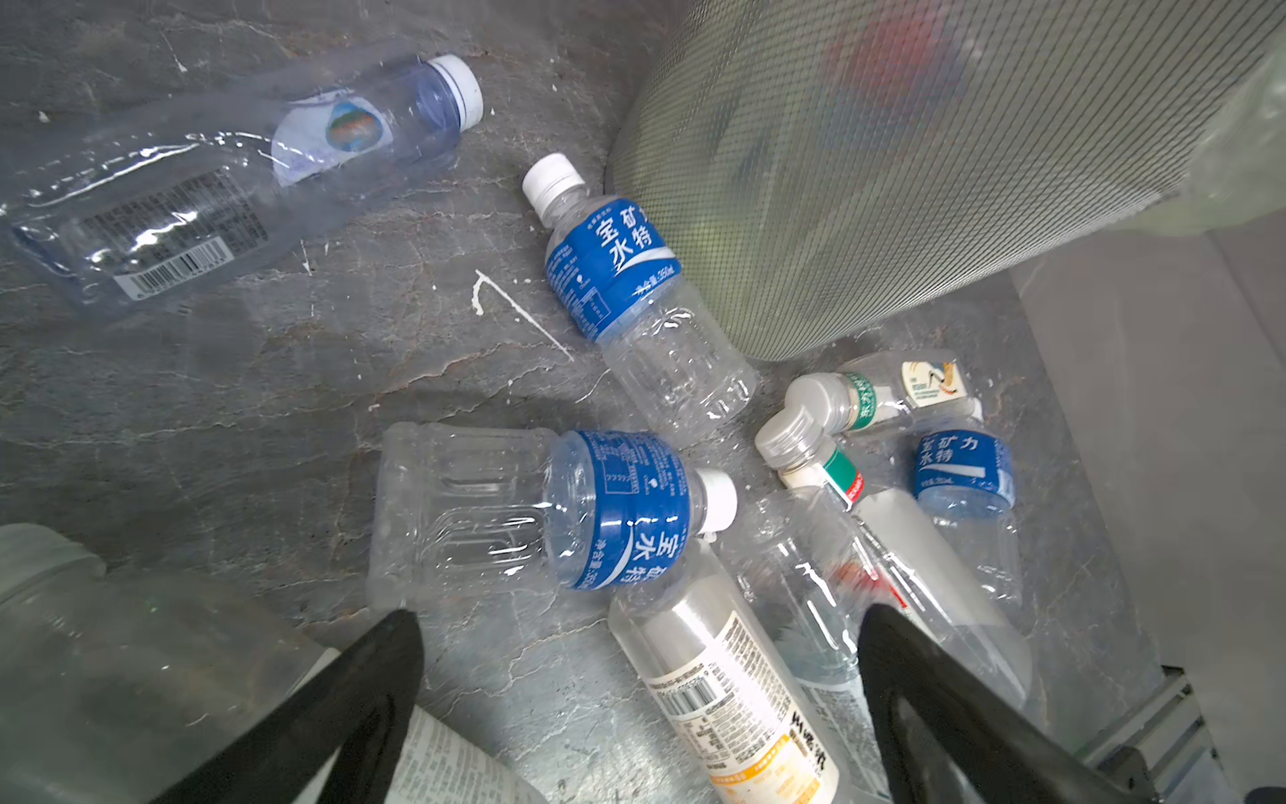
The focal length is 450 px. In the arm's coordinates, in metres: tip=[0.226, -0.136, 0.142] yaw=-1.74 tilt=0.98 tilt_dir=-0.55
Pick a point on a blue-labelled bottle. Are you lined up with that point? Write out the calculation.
Blue-labelled bottle: at (611, 508)
Spot straight below the gripper: (494, 618)
Error right in the picture ≈ 0.026 m
Error up in the picture ≈ 0.038 m
Picture right, in the arm's axes = (cos(yaw), sin(yaw)) = (cos(-1.74), sin(-1.74)) = (-0.168, -0.986)
Picture up, in the arm's axes = (-sin(yaw), cos(yaw)) = (0.986, -0.168)
Move = error right · picture right + error up · picture up = 0.026 · (-0.168, -0.986) + 0.038 · (0.986, -0.168) = (0.033, -0.032) m
Target = tip + move = (0.226, -0.136) + (0.033, -0.032) = (0.259, -0.168) m
Length of the move = √(0.033² + (-0.032)²) = 0.046 m
Lined up (within 0.02 m)? 0.046 ≥ 0.02, so no
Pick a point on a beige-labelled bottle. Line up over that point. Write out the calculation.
Beige-labelled bottle: at (737, 711)
Spot straight below the gripper: (494, 618)
Error right in the picture ≈ 0.091 m
Error up in the picture ≈ -0.033 m
Picture right, in the arm's axes = (cos(yaw), sin(yaw)) = (cos(-1.74), sin(-1.74)) = (-0.168, -0.986)
Picture up, in the arm's axes = (-sin(yaw), cos(yaw)) = (0.986, -0.168)
Move = error right · picture right + error up · picture up = 0.091 · (-0.168, -0.986) + (-0.033) · (0.986, -0.168) = (-0.048, -0.084) m
Target = tip + move = (0.226, -0.136) + (-0.048, -0.084) = (0.178, -0.220) m
Length of the move = √((-0.048)² + (-0.084)²) = 0.097 m
Already lined up (within 0.02 m)? 0.097 ≥ 0.02, so no
